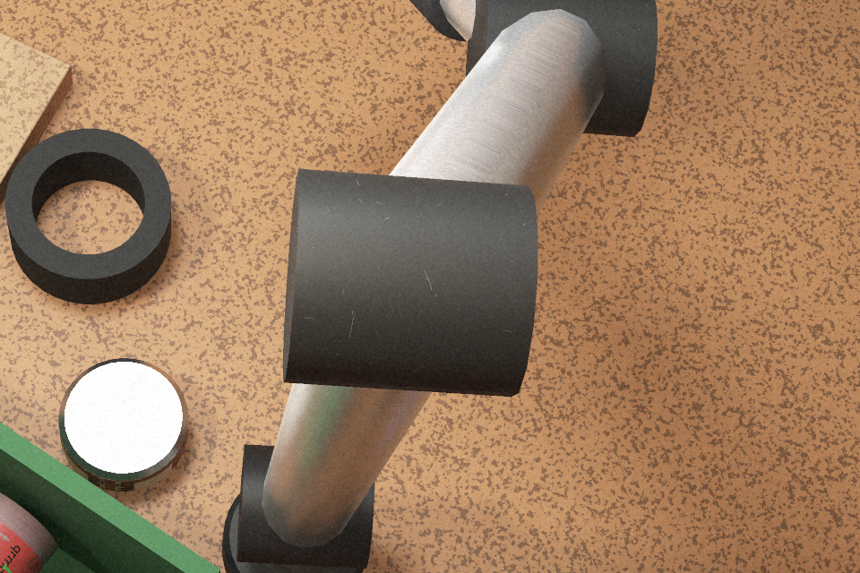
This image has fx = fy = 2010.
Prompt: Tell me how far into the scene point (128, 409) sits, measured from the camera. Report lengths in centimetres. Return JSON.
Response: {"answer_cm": 133}

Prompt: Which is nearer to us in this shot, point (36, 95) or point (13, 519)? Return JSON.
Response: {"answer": "point (13, 519)"}

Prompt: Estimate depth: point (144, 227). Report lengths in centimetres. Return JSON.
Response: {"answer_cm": 136}

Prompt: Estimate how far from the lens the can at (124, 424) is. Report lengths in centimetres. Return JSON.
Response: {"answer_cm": 132}

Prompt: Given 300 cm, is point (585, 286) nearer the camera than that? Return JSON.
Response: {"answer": true}

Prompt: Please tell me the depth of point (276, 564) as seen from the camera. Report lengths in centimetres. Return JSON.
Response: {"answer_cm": 128}

